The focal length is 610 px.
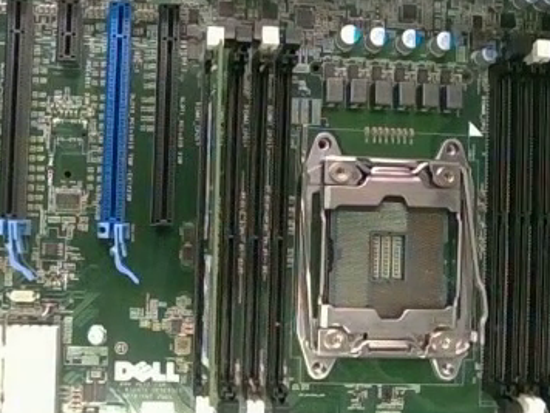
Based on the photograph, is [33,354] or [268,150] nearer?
[33,354]

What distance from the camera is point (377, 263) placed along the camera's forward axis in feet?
0.869

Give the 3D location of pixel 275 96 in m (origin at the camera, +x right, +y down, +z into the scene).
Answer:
(0.000, -0.046, 0.261)

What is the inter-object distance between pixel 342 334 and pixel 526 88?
133mm

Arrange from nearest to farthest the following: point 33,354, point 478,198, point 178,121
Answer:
point 33,354
point 178,121
point 478,198

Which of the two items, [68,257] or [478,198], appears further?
[478,198]

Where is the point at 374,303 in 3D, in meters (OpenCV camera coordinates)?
(0.041, 0.041, 0.264)

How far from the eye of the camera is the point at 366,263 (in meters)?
0.264

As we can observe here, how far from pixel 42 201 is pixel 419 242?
0.160 metres

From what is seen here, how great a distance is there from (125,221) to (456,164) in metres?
0.142

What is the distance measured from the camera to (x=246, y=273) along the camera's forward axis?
255 mm

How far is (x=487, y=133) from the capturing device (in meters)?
0.280

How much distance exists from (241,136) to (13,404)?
0.143m

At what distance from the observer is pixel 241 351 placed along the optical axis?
0.253m

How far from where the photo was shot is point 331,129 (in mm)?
266

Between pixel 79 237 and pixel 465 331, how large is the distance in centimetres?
16.8

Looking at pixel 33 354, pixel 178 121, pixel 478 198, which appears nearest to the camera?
pixel 33 354

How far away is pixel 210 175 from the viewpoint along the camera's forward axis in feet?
0.812

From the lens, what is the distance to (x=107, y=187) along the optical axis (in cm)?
24.0

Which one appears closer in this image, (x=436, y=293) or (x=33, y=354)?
(x=33, y=354)

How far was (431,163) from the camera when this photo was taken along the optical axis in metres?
0.270

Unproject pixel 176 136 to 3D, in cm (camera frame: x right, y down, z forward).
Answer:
(-4.1, -2.9, 25.2)

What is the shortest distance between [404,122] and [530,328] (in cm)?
10.5
